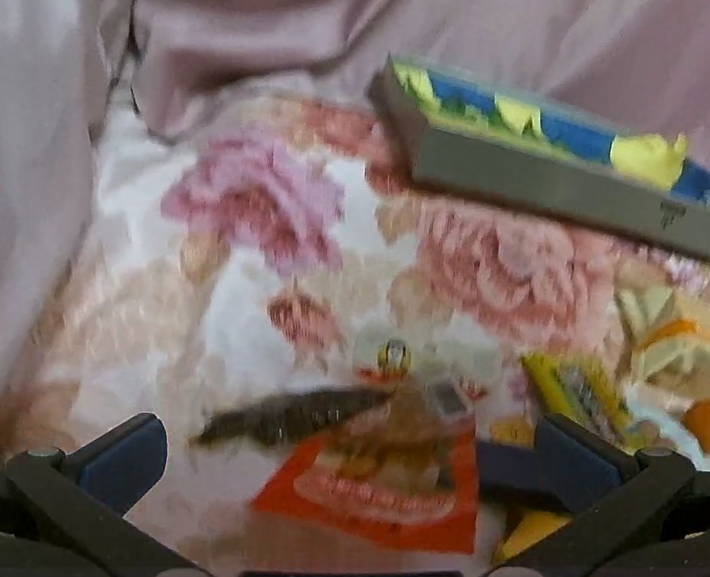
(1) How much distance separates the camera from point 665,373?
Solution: About 13.2in.
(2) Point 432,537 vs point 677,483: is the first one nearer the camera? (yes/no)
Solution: No.
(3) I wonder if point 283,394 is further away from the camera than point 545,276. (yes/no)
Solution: No.
